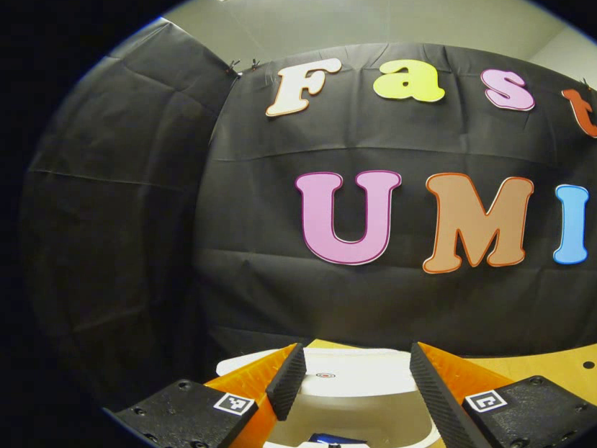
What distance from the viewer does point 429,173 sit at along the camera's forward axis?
20.21 inches

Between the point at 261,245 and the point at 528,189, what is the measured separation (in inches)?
32.72

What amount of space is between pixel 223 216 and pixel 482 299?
88.5cm

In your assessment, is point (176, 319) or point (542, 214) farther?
point (176, 319)

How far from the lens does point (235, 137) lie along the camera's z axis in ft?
2.67

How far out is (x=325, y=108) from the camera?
0.66m

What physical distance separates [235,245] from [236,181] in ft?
0.82

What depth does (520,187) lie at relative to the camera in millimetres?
379

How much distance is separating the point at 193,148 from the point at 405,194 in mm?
766

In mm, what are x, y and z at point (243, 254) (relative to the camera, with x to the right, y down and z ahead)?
(-191, 114, 761)

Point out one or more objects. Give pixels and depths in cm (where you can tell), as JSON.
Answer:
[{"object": "bin", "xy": [357, 439]}, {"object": "black cloth wall", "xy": [256, 279], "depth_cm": 74.9}]

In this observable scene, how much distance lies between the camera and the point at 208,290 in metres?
0.81

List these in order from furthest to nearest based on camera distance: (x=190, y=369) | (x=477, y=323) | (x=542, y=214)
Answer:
(x=190, y=369) > (x=477, y=323) > (x=542, y=214)

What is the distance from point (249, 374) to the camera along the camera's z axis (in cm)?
9.8

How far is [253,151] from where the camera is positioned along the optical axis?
30.38 inches

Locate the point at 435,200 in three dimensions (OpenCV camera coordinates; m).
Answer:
(0.345, -0.075, 0.505)

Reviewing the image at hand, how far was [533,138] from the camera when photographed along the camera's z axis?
33.2 cm

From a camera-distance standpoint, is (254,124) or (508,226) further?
(254,124)
